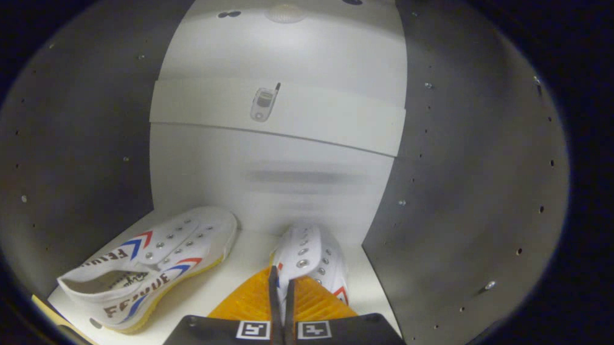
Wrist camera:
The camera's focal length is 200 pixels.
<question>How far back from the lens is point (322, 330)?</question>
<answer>56 mm</answer>
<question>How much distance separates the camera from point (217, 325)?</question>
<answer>52 mm</answer>
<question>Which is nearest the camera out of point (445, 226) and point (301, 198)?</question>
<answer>point (445, 226)</answer>
